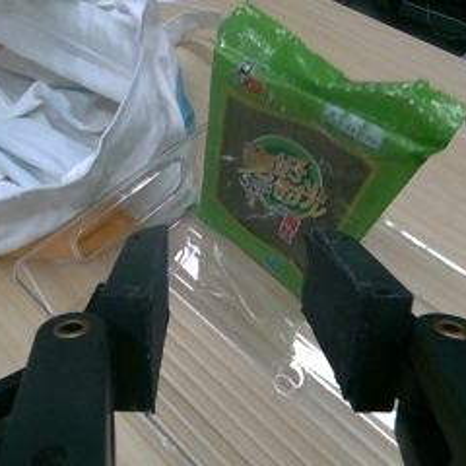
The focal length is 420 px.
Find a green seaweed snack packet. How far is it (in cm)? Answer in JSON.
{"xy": [323, 140], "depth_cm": 18.9}
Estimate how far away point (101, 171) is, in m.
0.215
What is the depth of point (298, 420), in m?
0.238
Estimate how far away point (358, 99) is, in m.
0.172
